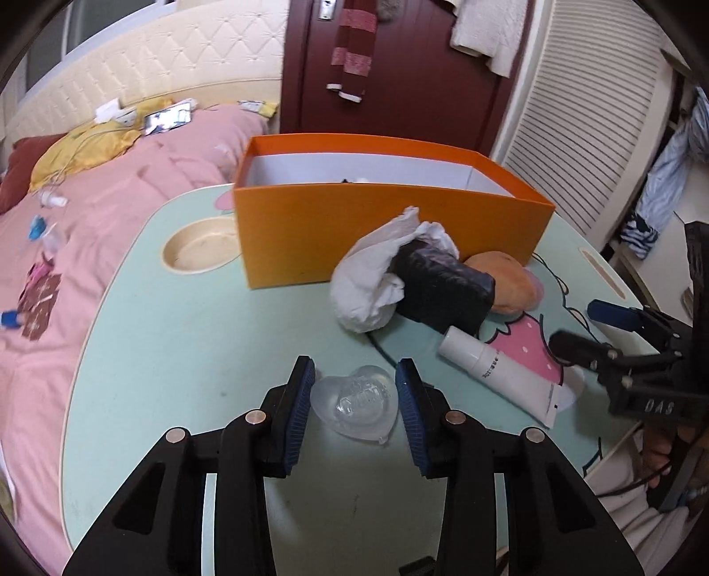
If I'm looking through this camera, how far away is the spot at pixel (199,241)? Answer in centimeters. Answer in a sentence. I'd say 21.4 cm.
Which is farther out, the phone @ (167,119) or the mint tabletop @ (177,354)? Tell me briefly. The phone, by depth.
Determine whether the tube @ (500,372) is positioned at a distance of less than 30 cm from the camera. yep
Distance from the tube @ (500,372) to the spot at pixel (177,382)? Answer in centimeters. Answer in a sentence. I get 16.6 cm.
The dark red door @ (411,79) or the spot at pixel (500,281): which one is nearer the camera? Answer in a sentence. I'd say the spot at pixel (500,281).
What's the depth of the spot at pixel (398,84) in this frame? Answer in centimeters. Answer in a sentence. It's 69.0 cm away.
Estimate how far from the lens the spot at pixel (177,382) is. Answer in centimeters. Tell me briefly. Maybe 11.4 cm.
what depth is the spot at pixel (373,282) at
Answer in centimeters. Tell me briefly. Looks like 12.5 cm.
